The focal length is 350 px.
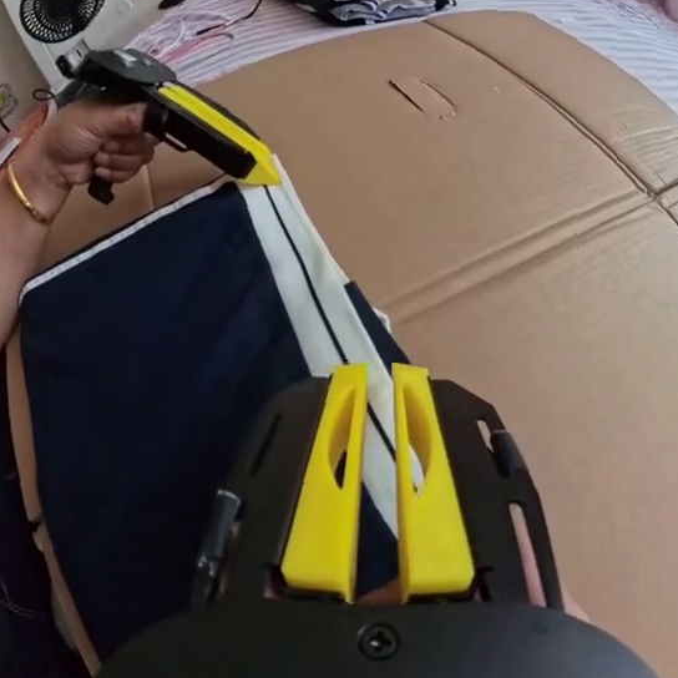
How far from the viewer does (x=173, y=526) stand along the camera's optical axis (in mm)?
404

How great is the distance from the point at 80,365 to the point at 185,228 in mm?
298

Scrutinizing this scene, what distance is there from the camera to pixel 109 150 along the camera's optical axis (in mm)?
502

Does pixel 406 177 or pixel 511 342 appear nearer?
pixel 511 342

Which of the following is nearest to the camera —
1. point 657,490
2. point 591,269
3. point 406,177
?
point 657,490

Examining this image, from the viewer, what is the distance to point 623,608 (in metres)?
0.285

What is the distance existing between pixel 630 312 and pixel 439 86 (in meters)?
0.688

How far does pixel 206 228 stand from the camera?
57.2cm

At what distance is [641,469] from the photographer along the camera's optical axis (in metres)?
0.359

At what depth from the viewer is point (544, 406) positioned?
423mm

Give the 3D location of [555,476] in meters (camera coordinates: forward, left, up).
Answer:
(0.385, -0.289, -0.182)

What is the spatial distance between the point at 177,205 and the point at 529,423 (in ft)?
2.318

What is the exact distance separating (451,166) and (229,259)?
44.3cm

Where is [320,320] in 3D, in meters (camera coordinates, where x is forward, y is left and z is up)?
(0.477, 0.025, 0.025)

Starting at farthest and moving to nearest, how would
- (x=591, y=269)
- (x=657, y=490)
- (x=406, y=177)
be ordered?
(x=406, y=177)
(x=591, y=269)
(x=657, y=490)

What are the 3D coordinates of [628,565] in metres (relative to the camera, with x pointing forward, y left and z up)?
(0.310, -0.403, -0.313)

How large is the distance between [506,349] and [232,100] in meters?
0.906

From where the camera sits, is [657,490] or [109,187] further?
[109,187]

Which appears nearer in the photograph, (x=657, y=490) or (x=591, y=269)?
(x=657, y=490)

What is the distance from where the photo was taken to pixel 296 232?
54.2 cm

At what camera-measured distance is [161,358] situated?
19.61 inches

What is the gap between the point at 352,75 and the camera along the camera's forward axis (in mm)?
780

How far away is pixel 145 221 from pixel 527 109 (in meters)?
0.880
